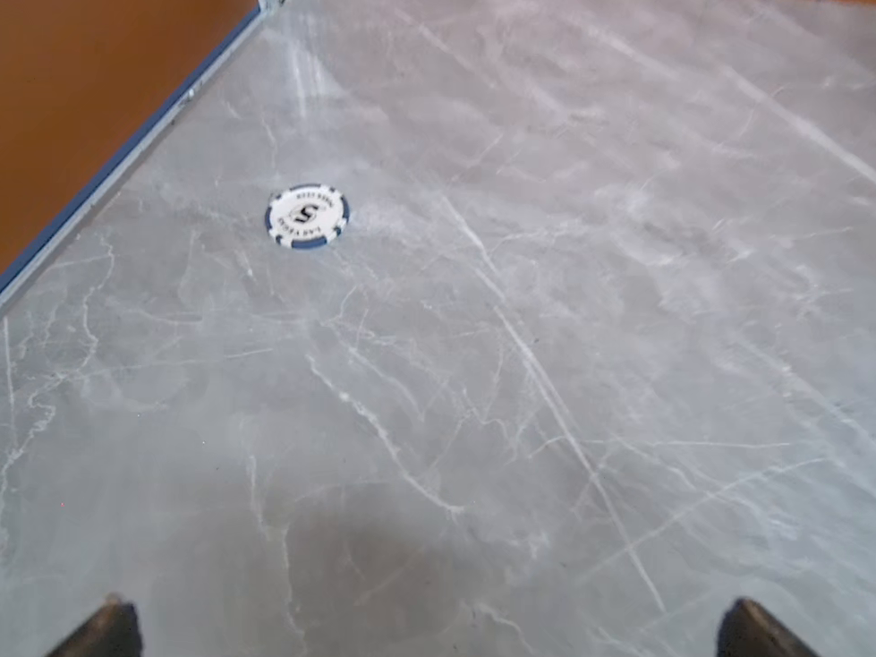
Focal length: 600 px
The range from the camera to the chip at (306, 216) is 11 in.
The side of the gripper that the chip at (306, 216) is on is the left.
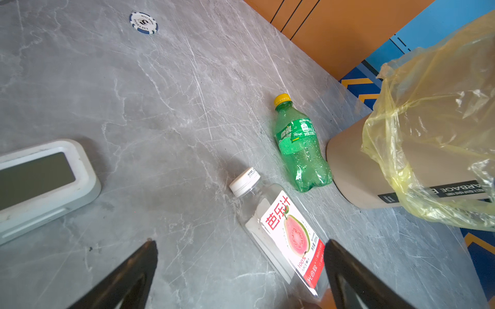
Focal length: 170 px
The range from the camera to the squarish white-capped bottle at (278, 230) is 8 in.
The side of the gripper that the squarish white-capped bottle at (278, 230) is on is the right.
